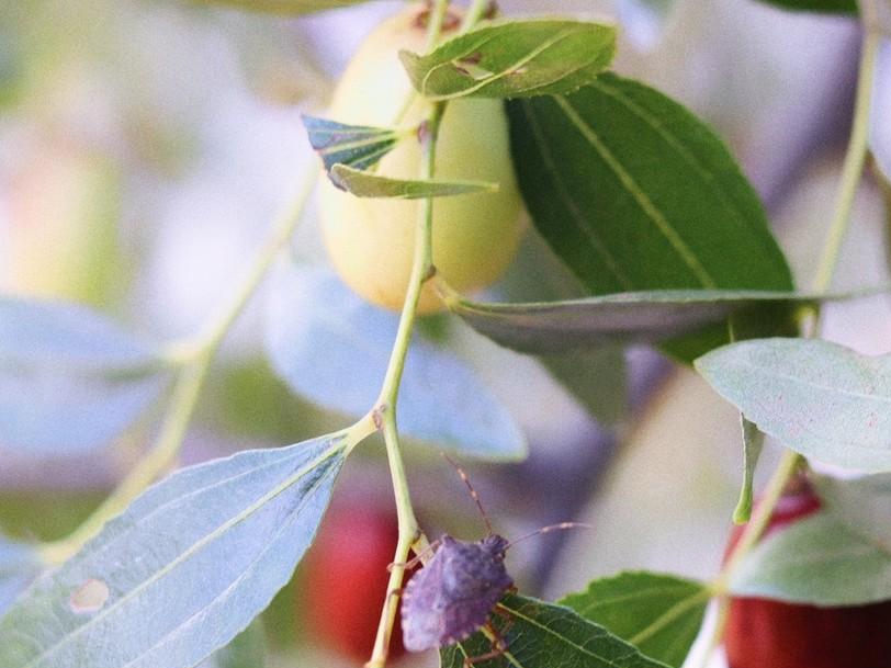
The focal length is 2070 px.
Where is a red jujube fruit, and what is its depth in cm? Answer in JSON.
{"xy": [816, 653], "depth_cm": 24.2}
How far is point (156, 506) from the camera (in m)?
0.20
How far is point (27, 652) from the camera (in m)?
0.20
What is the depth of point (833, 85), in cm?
35.5
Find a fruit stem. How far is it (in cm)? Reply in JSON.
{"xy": [816, 285], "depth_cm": 23.7}
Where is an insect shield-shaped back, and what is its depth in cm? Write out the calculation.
Position in the image: (454, 592)
Edge pixels: (407, 649), (502, 538)
Size in the image = sqrt((502 - 407)^2 + (649 - 538)^2) = 146 px
Actual size: about 1.3 cm
Distance from the camera = focal length * actual size / size in the image = 2070 * 1.3 / 146 = 18.4 cm
